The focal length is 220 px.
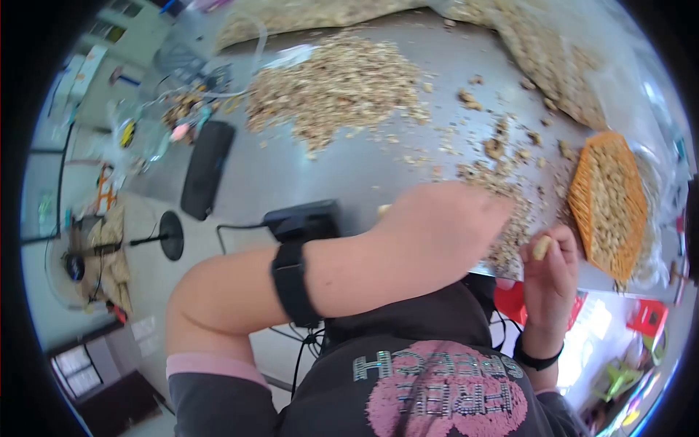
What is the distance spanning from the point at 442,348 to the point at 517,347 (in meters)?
0.132

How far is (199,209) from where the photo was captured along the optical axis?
11.69 inches

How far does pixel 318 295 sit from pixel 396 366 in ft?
0.351

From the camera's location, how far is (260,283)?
0.146 m

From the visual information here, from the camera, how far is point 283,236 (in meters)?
0.180

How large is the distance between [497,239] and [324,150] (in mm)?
246

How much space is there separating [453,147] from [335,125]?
0.150 meters

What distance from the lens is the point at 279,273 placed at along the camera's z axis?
0.147 m

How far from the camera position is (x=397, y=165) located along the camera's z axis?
0.259 metres

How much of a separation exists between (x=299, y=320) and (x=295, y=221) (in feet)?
0.261

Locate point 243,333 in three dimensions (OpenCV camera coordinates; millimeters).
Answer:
(-97, 82, 149)

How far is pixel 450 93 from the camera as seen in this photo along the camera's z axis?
24.3 cm

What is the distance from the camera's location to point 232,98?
283 mm

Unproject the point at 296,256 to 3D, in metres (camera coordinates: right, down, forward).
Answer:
(-0.047, 0.018, 0.153)

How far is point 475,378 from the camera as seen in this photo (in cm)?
16.7

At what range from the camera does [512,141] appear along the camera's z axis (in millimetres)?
237

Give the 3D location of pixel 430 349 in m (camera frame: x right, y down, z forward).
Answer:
(0.071, 0.124, 0.205)

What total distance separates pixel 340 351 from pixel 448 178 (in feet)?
0.796
